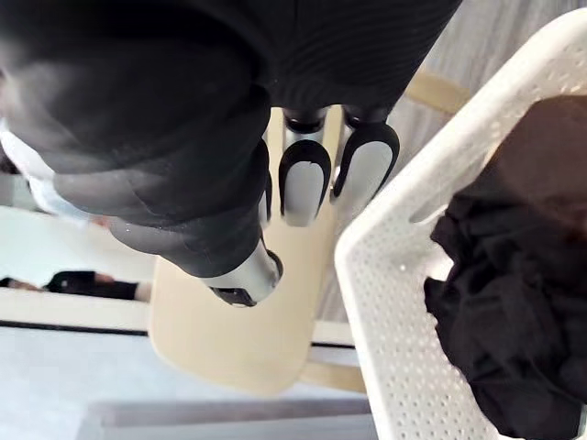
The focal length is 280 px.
How far does the surface at (x=359, y=59) lie from the point of view of this shot? Report lengths in metres. Leave out the unit.

0.068

Of the surface at (x=416, y=169) and the surface at (x=289, y=181), which lies nearer to the camera?

surface at (x=289, y=181)

What's the depth to the surface at (x=174, y=258)? Report lengths in metres. Leave out the unit.

0.077

From where this photo was taken, how far away is the surface at (x=433, y=39)? Report lengths in metres. Leave out the unit.

0.068

Estimate the camera's range to the surface at (x=351, y=173). Report lengths in metres. Leave out the unit.

0.107

Give me the range from the camera to the surface at (x=577, y=315). Report lengths in metres. Leave out the unit.

0.155

